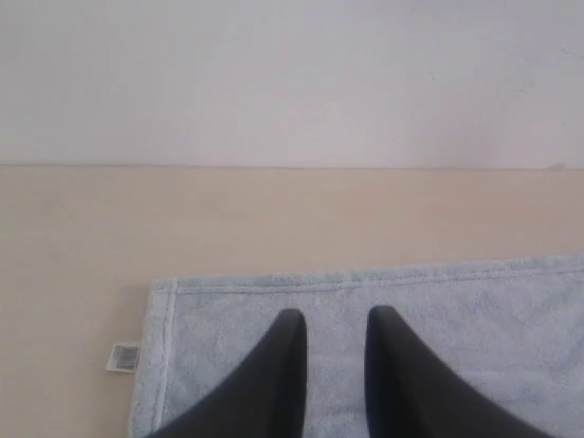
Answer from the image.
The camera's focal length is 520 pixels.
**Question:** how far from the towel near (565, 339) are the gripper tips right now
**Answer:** 14.7 inches.

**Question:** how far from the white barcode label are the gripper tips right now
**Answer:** 13.1 inches.

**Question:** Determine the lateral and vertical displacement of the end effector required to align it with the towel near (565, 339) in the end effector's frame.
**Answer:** Right 7.4 inches and down 6.5 inches.

